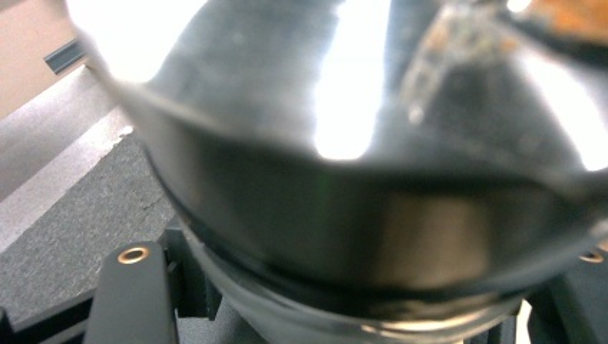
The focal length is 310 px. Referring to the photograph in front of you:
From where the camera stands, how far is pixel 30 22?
3.536ft

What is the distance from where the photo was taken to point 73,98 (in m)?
1.55

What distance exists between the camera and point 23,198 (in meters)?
1.20

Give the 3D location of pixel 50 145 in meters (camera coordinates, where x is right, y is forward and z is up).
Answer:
(-1.134, 1.381, 0.121)

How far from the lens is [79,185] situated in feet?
3.95

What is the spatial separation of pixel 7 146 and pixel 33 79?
1.385 feet

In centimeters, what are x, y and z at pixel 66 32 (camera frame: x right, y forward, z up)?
(-91.1, 118.4, 53.8)

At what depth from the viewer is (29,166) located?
4.266 feet

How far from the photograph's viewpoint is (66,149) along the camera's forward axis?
1362mm

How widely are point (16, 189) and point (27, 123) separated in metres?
0.35

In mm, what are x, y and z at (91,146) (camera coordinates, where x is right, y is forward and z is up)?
(-953, 1380, 114)

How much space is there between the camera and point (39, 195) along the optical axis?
1206 millimetres

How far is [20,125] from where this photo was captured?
1.37 metres

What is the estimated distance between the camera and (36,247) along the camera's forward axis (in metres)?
1.05
